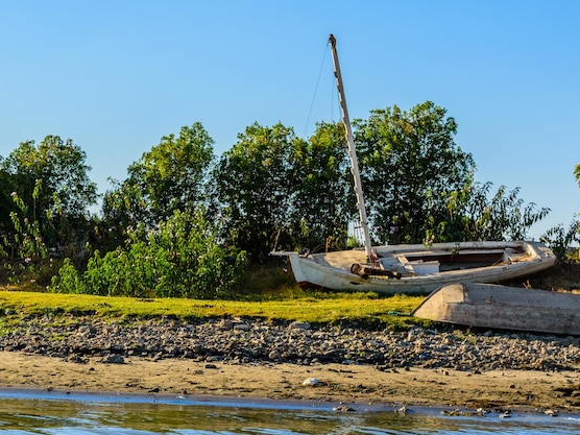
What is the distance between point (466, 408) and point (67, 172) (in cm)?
2288

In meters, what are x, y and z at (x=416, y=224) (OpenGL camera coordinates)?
(3.96, -0.23, -29.29)

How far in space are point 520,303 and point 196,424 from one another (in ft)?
27.3

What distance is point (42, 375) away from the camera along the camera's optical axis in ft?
37.9

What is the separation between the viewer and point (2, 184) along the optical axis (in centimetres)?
2983

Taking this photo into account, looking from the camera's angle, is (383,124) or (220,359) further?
(383,124)

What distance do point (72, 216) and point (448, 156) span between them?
12309 mm

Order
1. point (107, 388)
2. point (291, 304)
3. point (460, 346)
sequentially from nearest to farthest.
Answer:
1. point (107, 388)
2. point (460, 346)
3. point (291, 304)

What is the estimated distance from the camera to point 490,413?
10.3 meters

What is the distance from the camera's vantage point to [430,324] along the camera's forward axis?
15642 mm

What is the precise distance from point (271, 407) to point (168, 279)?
1238 centimetres

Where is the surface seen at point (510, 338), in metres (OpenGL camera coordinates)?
(3.56, -1.95, -15.12)

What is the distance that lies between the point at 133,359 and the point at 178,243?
36.7 feet

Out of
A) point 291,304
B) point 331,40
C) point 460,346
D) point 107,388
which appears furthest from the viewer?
point 331,40

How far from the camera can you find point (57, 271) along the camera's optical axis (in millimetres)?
26383

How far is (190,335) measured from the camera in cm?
1425

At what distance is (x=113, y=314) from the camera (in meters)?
16.2

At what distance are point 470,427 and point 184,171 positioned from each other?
2191 cm

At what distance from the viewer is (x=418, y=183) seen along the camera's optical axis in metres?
29.7

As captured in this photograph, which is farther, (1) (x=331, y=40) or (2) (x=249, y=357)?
(1) (x=331, y=40)

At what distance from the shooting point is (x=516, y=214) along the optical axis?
29.0m

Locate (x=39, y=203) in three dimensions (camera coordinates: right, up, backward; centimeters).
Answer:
(-809, 44, -3003)

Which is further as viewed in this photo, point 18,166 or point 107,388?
point 18,166
